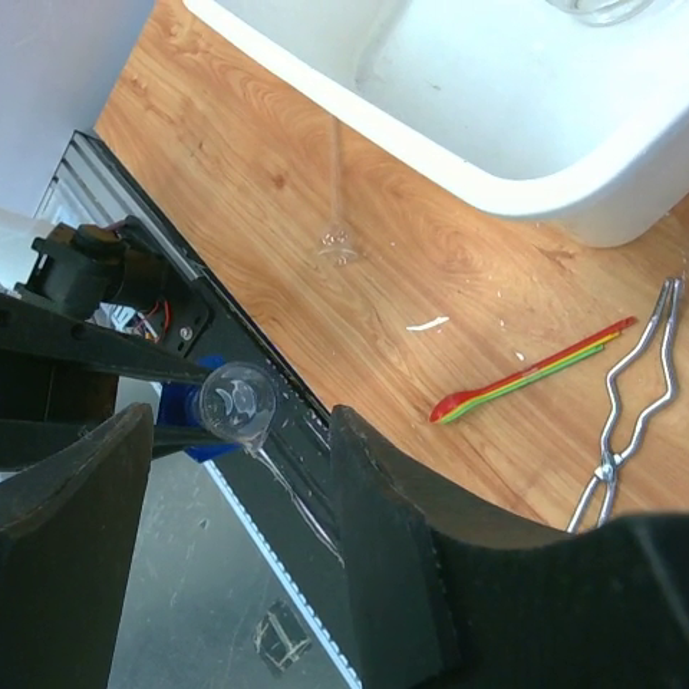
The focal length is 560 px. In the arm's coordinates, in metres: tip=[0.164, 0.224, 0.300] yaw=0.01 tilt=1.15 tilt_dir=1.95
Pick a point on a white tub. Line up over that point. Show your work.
White tub: at (537, 114)
Spot straight below the gripper: (527, 422)
Offset right in the picture: about 0.023 m
Offset up in the picture: about 0.212 m
Picture right, in the arm's axes = (cos(yaw), sin(yaw)) = (cos(0.01), sin(0.01)) = (1.000, 0.010)
Picture up, in the arm's axes = (-sin(yaw), cos(yaw)) = (-0.010, 1.000)
Move = offset right * picture right + offset up * picture up = 0.023 * (1.000, 0.010) + 0.212 * (-0.010, 1.000) = (0.021, 0.212) m
Target = tip + move = (0.164, 0.224) + (0.021, 0.212) = (0.185, 0.436) m
Length of the move = sqrt(0.021^2 + 0.212^2) = 0.213 m
Lined up before moving (within 0.02 m)? 0.213 >= 0.02, so no
